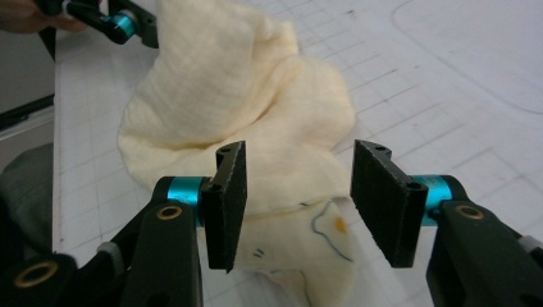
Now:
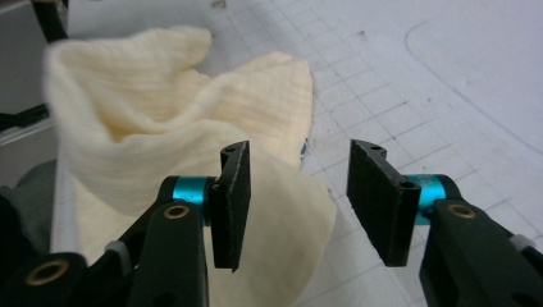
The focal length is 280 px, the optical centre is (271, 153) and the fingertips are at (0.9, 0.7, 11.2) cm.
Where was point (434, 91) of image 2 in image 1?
[421, 59]
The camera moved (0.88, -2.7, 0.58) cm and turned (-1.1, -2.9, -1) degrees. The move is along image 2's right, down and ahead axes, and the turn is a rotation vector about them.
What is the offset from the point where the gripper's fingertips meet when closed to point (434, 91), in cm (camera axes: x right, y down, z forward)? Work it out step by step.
Same point in image 1: (421, 59)
Lens distortion: small
Without the rotation = (421, 59) rotated by (1.1, 2.9, 1) degrees = (443, 53)
Shift in y = 53 - 91 = -38 px
Pixels from centre = 53 - 153 = -100 px
Depth = (focal length * move down - pixels from centre * move ahead) / shift = (280 * (-2.7) - (-100) * 0.58) / (-38) = (-756 - (-58)) / (-38) = -698 / (-38) = 18.4 cm
Right of the camera ~ 10.9 cm
Down from the camera ~ -4.1 cm
Offset = (right, down, depth) - fingertips = (10.9, -4.1, 18.4) - (0.9, 0.7, 11.2) = (10.0, -4.8, 7.2) cm
Between the fingers? no
